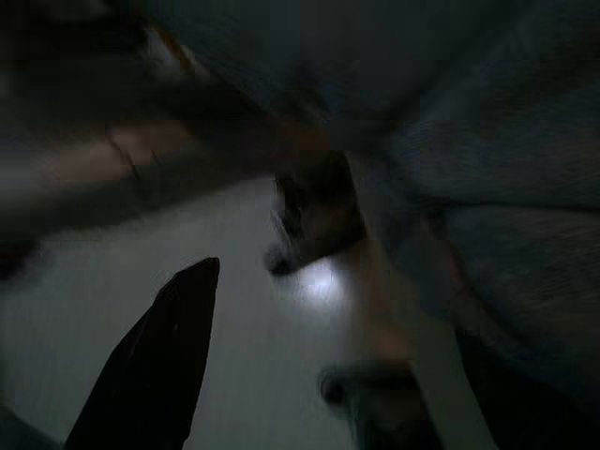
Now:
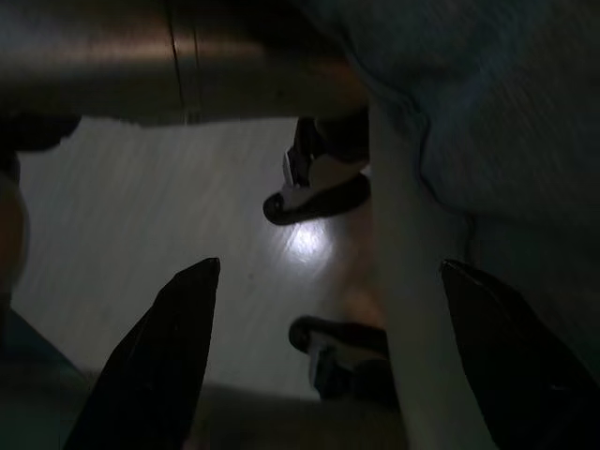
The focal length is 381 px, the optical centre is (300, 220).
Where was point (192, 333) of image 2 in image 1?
on the gripper
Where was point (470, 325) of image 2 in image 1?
on the gripper
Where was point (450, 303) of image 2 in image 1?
on the gripper
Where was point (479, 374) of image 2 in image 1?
on the gripper
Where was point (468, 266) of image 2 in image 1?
on the gripper
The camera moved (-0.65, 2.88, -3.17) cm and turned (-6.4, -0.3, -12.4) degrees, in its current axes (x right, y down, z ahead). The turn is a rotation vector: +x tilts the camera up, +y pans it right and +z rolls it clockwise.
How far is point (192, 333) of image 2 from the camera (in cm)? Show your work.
Match in image 1: it moves with the camera, so can't triangulate
Depth ≈ 8.7 cm
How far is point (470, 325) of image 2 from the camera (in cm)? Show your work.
Match in image 1: it moves with the camera, so can't triangulate
Depth ≈ 9.3 cm
